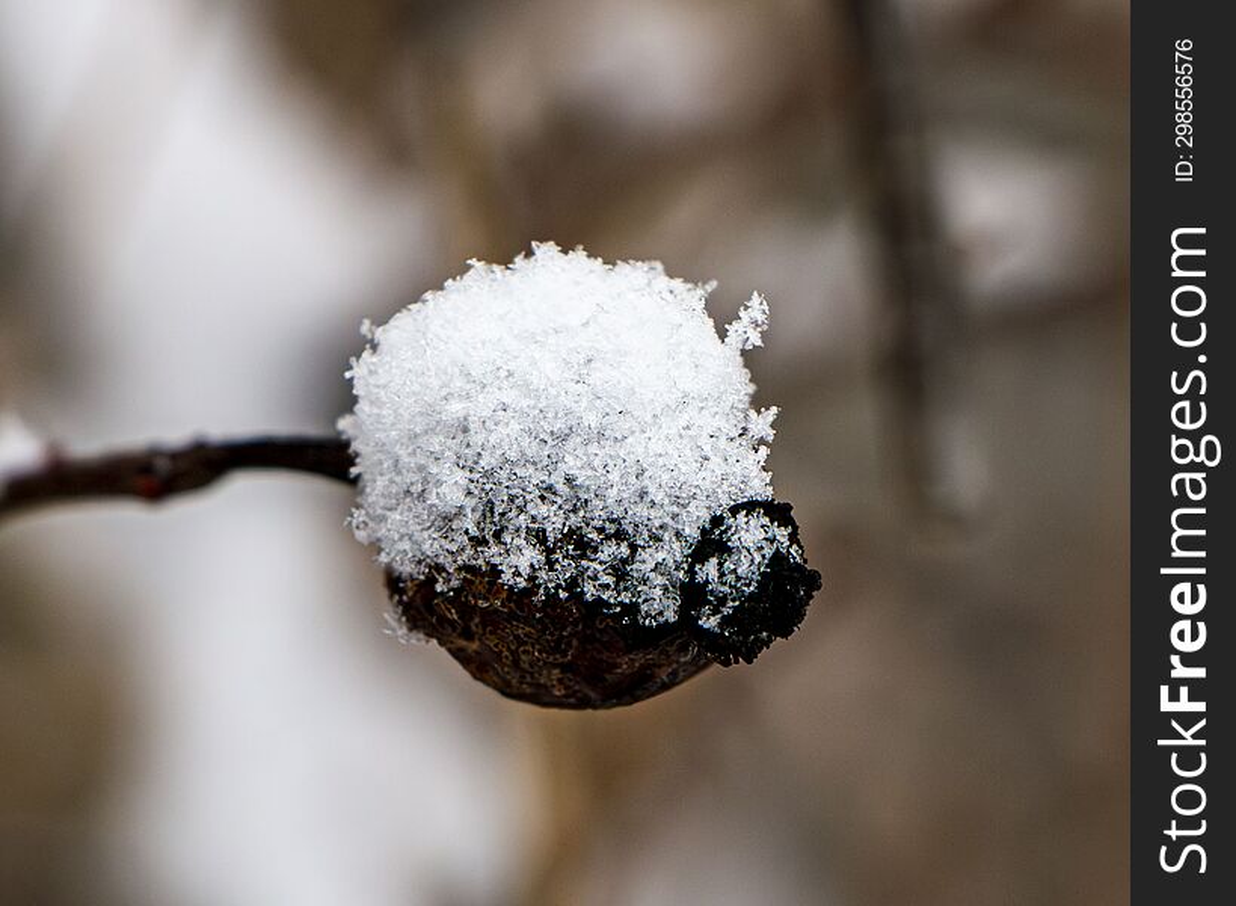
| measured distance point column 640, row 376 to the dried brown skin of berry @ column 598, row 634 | 1.0 centimeters. |
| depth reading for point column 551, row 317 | 6.6 centimeters. |
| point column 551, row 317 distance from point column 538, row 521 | 0.8 centimeters. |
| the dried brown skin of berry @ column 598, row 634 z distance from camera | 6.4 centimeters. |
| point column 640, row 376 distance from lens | 6.5 centimeters. |
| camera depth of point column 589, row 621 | 6.4 centimeters. |
